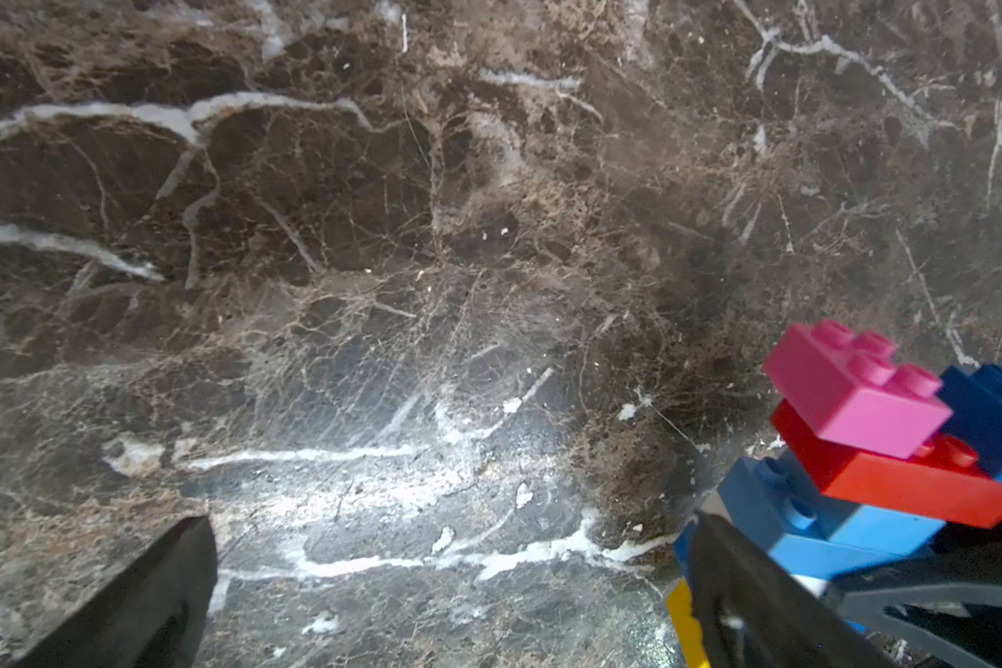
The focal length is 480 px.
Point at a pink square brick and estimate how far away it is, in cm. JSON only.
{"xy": [870, 405], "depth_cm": 13.4}
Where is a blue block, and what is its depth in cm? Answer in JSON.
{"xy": [771, 515], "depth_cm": 17.1}
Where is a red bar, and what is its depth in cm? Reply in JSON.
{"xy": [936, 485], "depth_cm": 14.8}
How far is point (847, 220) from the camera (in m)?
0.276
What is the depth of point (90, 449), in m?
0.150
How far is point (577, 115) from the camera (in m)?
0.205
